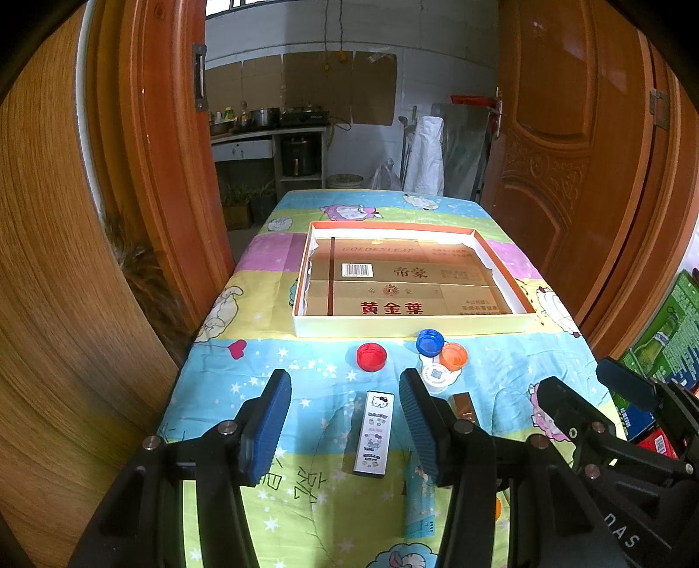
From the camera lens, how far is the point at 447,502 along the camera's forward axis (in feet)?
0.528

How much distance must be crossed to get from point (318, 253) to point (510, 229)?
2.872 ft

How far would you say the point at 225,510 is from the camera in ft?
0.144

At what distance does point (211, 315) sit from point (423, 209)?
51.1 cm

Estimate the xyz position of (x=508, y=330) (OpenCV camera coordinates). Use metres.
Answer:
(0.205, 0.033, 0.293)

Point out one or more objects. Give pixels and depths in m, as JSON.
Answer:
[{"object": "white Hello Kitty case", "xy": [374, 432], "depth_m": 0.204}, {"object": "orange cap", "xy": [453, 356], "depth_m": 0.262}, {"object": "white cap", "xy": [437, 375], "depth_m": 0.244}, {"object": "blue cap", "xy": [429, 342], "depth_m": 0.278}, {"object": "red cap", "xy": [371, 356], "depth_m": 0.267}, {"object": "kitchen counter", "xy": [271, 131], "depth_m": 1.408}]

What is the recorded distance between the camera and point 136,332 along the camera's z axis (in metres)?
0.191

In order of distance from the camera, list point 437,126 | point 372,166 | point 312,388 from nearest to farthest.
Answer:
1. point 312,388
2. point 437,126
3. point 372,166

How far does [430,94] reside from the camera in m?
1.606

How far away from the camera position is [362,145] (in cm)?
192.4

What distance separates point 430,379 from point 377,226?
29.2 centimetres

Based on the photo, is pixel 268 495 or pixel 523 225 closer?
pixel 268 495

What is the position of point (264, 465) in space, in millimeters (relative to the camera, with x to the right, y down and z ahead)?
(-26, 52, 73)

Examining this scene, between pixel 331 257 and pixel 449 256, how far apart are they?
0.195m

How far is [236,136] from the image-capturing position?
55.04 inches

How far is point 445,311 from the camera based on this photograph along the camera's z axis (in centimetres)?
32.6

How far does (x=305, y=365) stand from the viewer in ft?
0.866

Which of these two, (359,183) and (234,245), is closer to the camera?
(234,245)
